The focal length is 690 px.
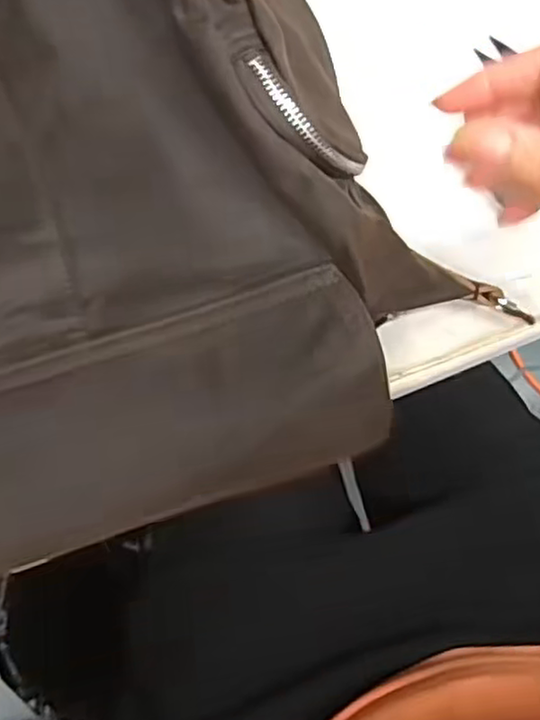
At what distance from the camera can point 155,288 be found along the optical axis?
29.1 centimetres

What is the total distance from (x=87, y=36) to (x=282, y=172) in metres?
0.10

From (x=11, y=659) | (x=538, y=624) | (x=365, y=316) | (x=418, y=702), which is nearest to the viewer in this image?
(x=365, y=316)

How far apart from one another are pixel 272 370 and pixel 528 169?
0.412ft

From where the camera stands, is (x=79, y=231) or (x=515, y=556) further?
(x=515, y=556)

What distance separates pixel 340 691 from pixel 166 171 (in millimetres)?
344

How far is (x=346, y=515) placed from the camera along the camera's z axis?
1.608 ft

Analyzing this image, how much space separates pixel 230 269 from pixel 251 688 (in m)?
0.29

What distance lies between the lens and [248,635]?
47.1cm

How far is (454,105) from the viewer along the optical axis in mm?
252

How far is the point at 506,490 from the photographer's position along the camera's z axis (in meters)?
0.47

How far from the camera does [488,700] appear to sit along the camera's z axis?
0.36 meters

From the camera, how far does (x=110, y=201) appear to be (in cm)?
29.7

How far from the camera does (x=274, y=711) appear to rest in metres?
0.46

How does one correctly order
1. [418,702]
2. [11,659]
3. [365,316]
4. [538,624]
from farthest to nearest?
[11,659] > [538,624] > [418,702] > [365,316]

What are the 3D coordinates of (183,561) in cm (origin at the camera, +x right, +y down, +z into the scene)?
(-5.6, 12.9, 47.9)

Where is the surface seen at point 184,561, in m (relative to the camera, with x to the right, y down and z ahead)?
(-0.056, 0.129, 0.479)

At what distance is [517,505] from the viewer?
0.46m

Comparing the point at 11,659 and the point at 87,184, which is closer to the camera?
the point at 87,184

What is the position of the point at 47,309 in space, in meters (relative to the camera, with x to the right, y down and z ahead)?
(-0.092, -0.023, 0.290)

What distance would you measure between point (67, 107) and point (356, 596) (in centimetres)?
35.5

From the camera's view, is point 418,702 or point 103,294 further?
point 418,702

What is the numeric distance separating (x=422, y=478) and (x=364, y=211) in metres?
0.26
